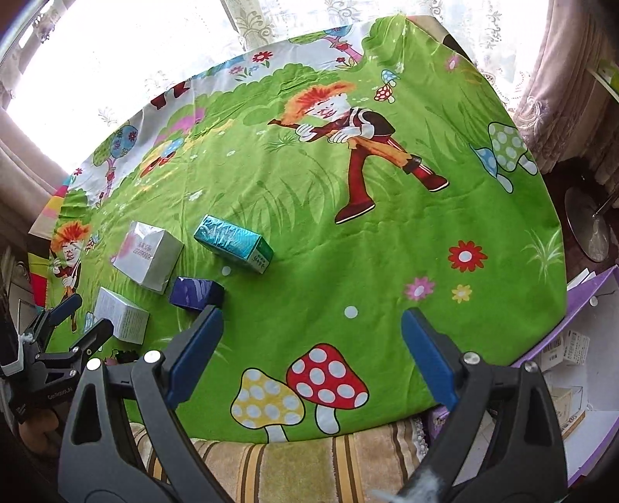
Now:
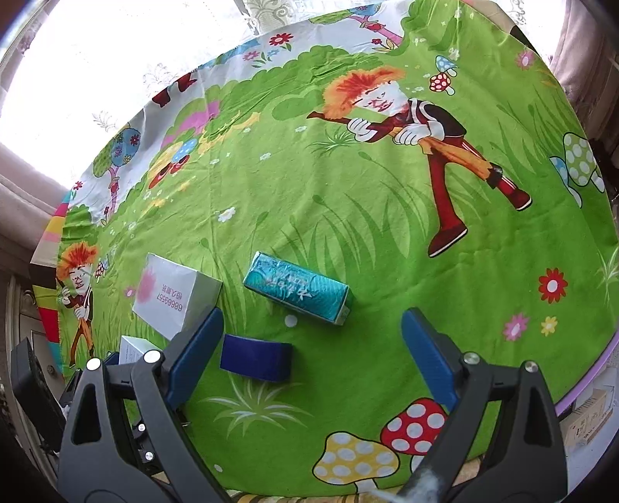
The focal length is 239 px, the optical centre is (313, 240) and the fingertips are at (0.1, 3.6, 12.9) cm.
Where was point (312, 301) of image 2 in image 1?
[234, 245]
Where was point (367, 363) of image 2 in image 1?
[277, 305]
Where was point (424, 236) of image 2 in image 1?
[333, 208]
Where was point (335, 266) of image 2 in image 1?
[263, 230]
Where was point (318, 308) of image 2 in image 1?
[238, 250]
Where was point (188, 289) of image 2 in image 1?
[156, 242]
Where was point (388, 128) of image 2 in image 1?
[326, 131]
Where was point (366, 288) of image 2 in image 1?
[284, 246]
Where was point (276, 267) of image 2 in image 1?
[216, 224]
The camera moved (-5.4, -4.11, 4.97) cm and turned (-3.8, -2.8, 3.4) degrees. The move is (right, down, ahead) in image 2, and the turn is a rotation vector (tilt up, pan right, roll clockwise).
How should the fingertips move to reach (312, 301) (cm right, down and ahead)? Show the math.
Same point in image 1: (234, 245)
Lens distortion: small
With the camera's turn undone = (234, 245) rotated by (3.8, 2.8, -3.4) degrees = (247, 233)
Parallax in y = 233 - 301 = -68 px
Pixels from centre = 233 - 240 = -7 px
Depth = (focal length * move down - pixels from centre * move ahead) / parallax = (239 * (-4.11) - (-7) * 4.97) / (-68) = (-982.29 - (-34.79)) / (-68) = -947.5 / (-68) = 13.9 cm
Right of the camera = (x - centre x) * depth / focal length = (312 - 313) * 13.9 / 239 = -0.1 cm
Down from the camera = (y - centre y) * depth / focal length = (301 - 240) * 13.9 / 239 = 3.5 cm
Offset = (right, down, depth) - fingertips = (-0.1, 3.5, 13.9) - (0.1, 3.6, 12.9) = (-0.2, -0.1, 1.0) cm
Would closing now pinch that exact spot? maybe
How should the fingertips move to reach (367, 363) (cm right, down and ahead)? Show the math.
Same point in image 1: (277, 305)
Lens distortion: too large to triangulate
Depth by eye: about 14.4 cm
Right of the camera: about 3.7 cm
Down from the camera: about 8.4 cm
Offset = (right, down, depth) - fingertips = (3.7, 8.4, 14.4) - (0.1, 3.6, 12.9) = (3.6, 4.8, 1.5) cm
Would closing now pinch that exact spot? no
